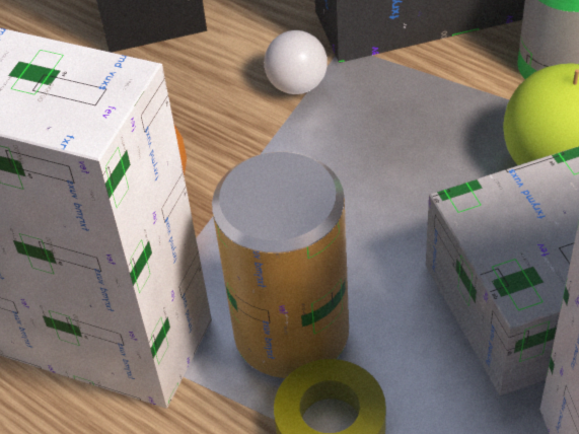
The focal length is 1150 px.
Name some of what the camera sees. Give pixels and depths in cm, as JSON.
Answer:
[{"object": "box", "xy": [28, 195], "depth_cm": 51.9}, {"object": "can", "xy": [284, 260], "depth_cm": 55.4}, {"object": "ball", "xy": [295, 62], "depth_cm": 75.5}]

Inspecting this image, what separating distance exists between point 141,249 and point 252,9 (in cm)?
35.1

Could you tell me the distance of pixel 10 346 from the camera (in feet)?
2.122

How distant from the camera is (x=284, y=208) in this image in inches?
22.09

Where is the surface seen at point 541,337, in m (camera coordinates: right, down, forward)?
(0.130, 0.062, 0.593)

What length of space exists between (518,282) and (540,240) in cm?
3.1

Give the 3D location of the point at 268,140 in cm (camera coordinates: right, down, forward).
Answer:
(-1.4, -5.1, 76.1)

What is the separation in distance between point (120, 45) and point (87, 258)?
31.7 centimetres

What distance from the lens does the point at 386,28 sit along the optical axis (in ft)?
2.598

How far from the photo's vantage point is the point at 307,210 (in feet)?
1.835

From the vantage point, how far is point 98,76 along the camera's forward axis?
51.1 centimetres

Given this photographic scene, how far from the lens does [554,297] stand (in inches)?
23.06

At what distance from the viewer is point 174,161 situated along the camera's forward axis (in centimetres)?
55.7

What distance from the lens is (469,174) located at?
730 millimetres
